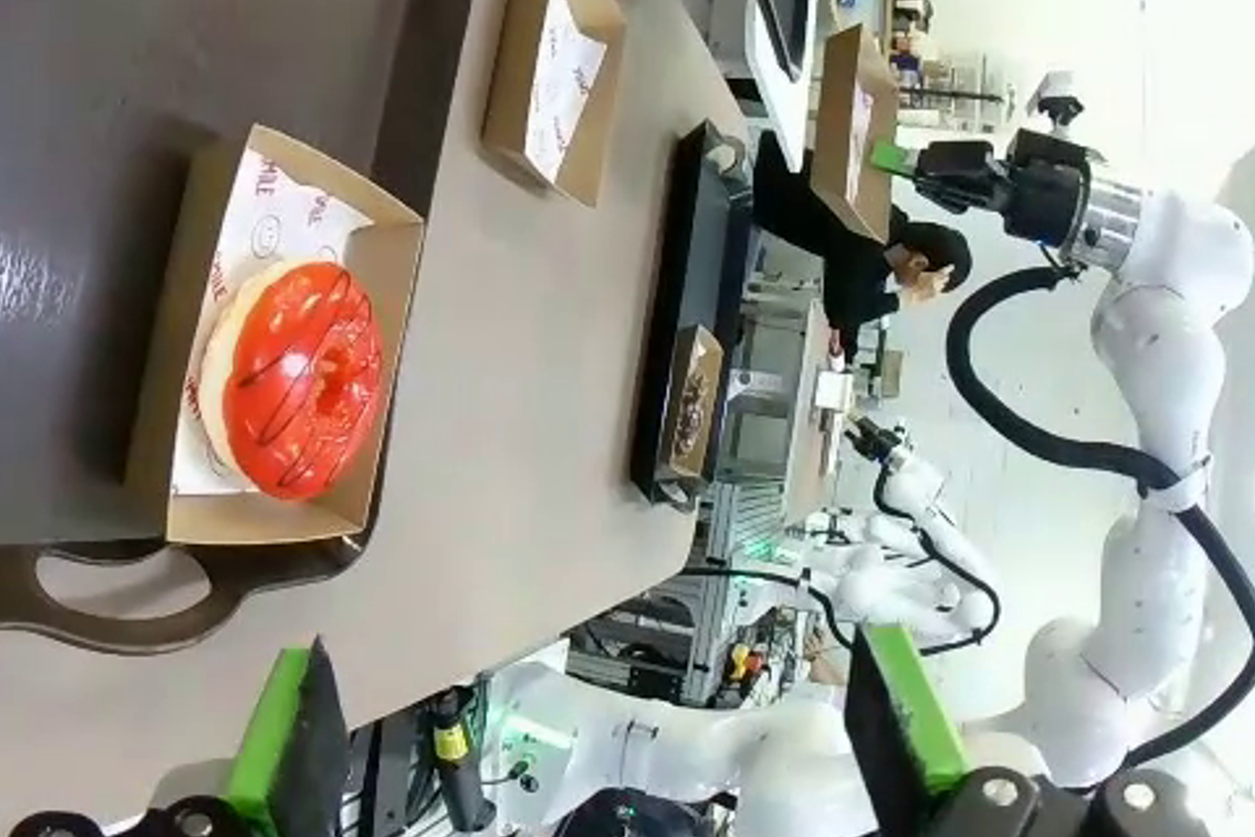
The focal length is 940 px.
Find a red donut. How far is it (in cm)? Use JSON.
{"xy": [291, 362], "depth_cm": 33.7}
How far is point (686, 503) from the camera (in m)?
1.027
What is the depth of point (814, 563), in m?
2.822
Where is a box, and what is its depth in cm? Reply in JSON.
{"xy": [385, 249], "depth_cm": 41.2}
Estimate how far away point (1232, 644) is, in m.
3.039
